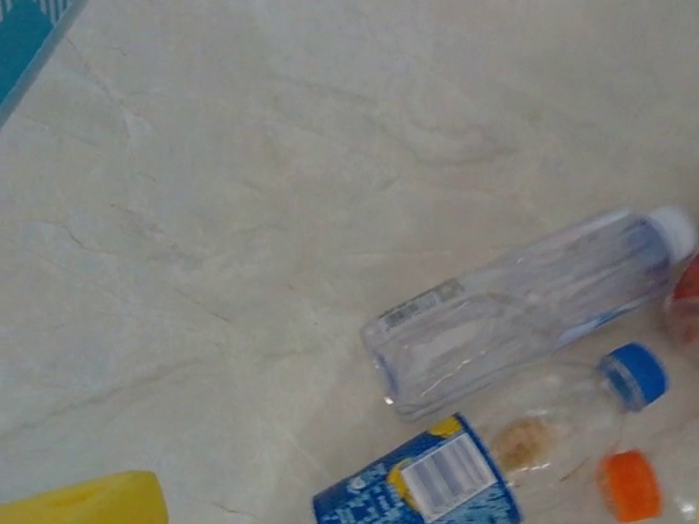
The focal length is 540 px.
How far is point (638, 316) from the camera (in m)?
0.31
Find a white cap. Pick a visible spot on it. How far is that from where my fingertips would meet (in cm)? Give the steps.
Where the fingertips would meet: pixel (431, 499), depth ≈ 9.3 cm
White cap: pixel (672, 223), depth ≈ 27.8 cm
Ahead = object depth - fingertip depth = 27.8 - 9.3 = 18.5 cm
Right of the fingertips ≈ 12.7 cm
Down from the fingertips ≈ -7.3 cm
Distance = √(ahead² + right² + down²) = √(18.5² + 12.7² + (-7.3)²) = 23.6 cm
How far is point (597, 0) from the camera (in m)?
0.39
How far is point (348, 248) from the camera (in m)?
0.32
